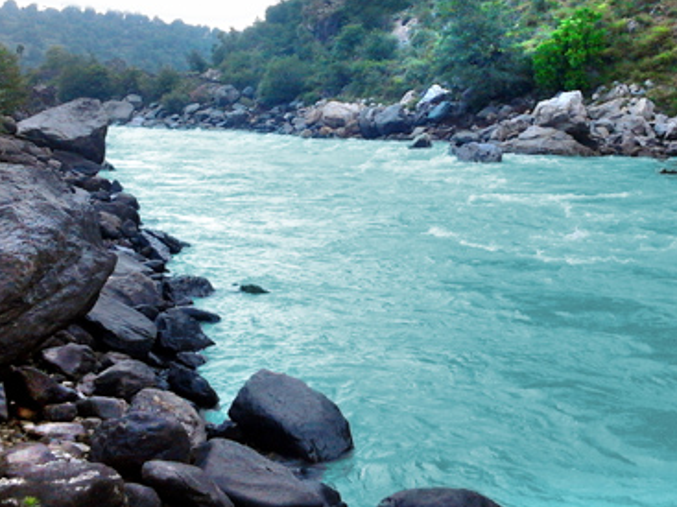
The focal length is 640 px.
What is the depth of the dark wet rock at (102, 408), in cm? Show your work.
Edges: (76, 407), (126, 410)
True size ≈ 35.9 cm
Size in the image = √((126 - 76)² + (410 - 407)²) = 50 px
Distance = focal length × true size / size in the image = 640 × 35.9 / 50 = 459.5 cm
